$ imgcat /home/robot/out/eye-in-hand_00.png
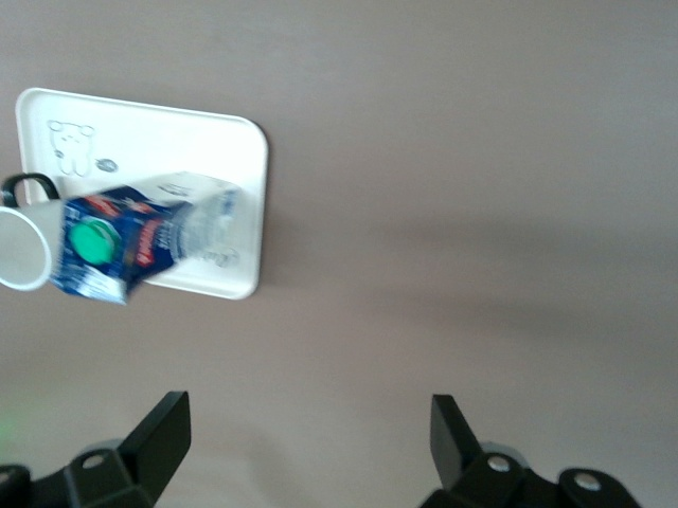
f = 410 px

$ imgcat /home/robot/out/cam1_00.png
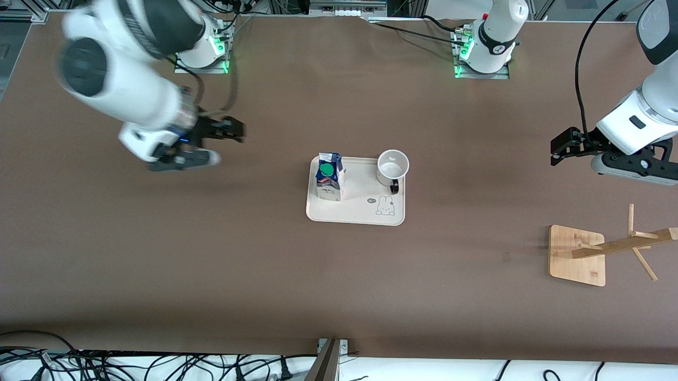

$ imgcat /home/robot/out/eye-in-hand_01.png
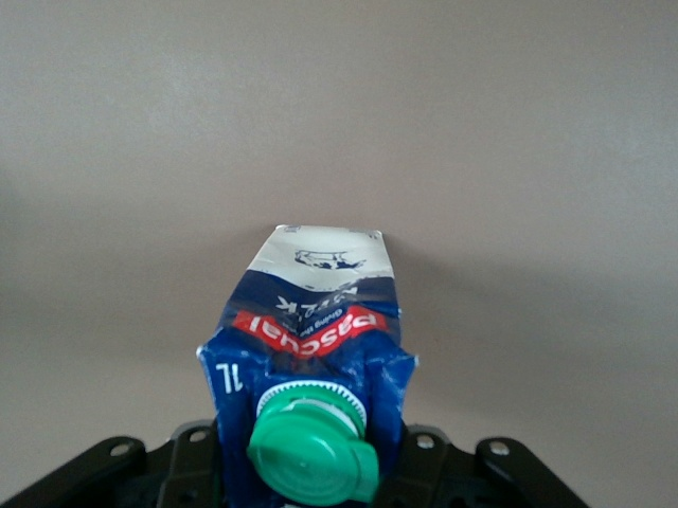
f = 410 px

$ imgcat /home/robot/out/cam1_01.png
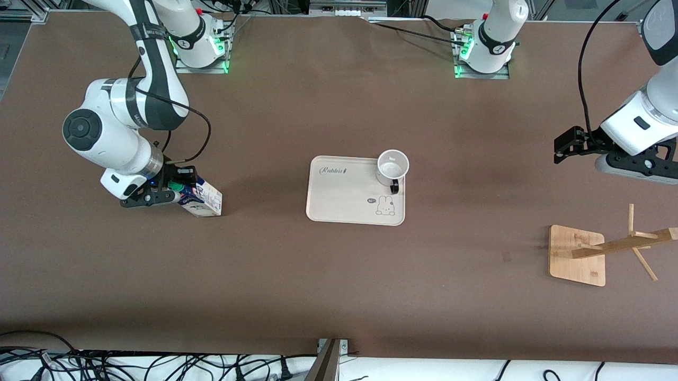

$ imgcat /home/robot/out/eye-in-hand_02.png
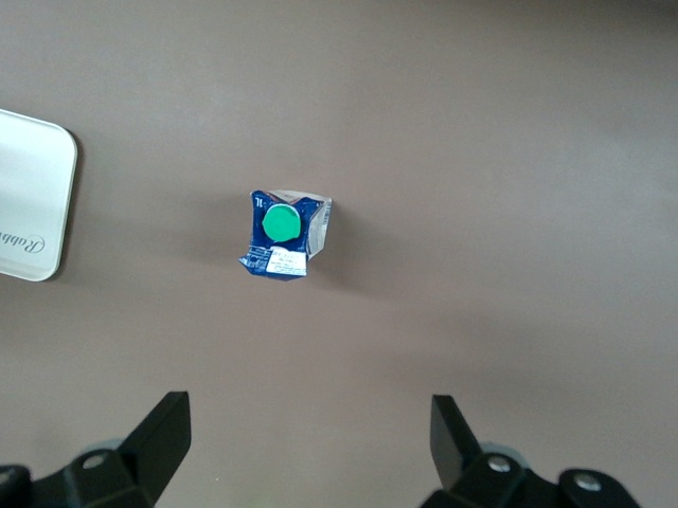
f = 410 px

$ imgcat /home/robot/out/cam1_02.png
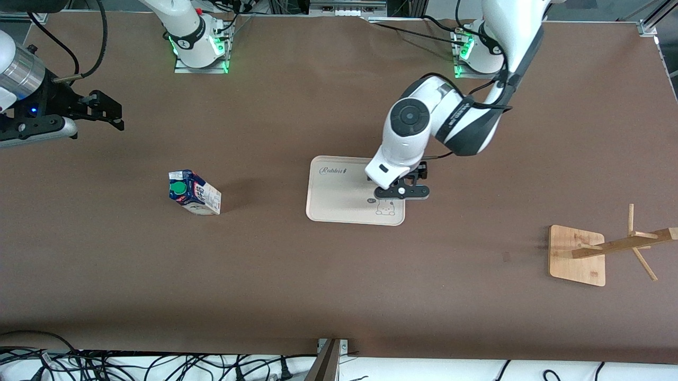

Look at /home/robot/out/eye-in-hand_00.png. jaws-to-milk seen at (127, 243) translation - left 15.2 cm; up 5.2 cm; forward 15.8 cm
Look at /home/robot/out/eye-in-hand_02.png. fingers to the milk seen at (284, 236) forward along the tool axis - 21.4 cm
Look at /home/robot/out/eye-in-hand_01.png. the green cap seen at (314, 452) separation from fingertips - 6.2 cm
